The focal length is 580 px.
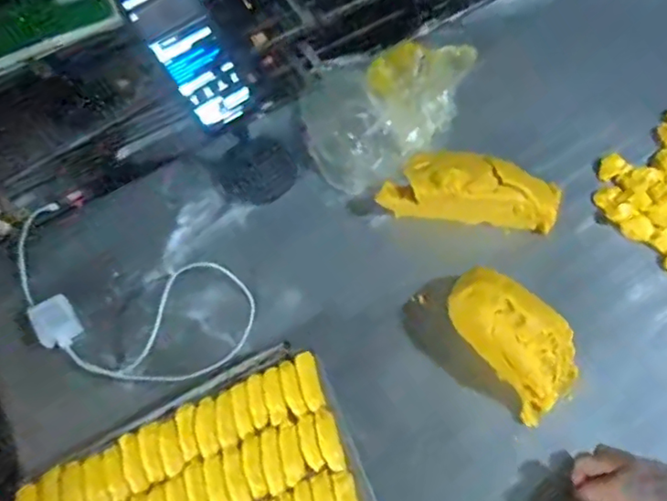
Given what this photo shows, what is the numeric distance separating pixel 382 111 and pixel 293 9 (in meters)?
0.274

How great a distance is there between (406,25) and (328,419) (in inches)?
28.78

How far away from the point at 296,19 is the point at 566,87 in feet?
1.644

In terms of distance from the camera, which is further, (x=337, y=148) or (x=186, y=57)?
(x=337, y=148)

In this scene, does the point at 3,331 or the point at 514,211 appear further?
the point at 3,331

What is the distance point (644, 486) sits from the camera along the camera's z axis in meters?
0.486

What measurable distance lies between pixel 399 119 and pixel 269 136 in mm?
215

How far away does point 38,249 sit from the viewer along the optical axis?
3.177ft

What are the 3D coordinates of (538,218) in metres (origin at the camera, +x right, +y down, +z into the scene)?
(0.269, -0.043, 0.716)

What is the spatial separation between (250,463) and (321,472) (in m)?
0.076

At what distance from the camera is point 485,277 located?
2.133 ft

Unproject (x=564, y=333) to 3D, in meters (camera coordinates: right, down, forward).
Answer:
(0.264, 0.093, 0.621)

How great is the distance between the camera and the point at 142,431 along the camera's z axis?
2.170 feet

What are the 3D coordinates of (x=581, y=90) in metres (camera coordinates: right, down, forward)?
(0.463, -0.299, 1.013)

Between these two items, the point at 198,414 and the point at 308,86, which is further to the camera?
the point at 308,86

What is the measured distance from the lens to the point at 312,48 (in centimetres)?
99.1

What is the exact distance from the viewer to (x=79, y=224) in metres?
0.997

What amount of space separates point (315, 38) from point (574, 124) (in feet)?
1.657

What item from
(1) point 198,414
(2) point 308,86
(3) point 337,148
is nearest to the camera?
(1) point 198,414

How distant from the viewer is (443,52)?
2.910ft

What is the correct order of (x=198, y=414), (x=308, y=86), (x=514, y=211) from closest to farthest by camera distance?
(x=198, y=414) → (x=514, y=211) → (x=308, y=86)

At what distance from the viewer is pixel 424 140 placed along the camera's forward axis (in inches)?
31.33

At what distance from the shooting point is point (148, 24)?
653 millimetres
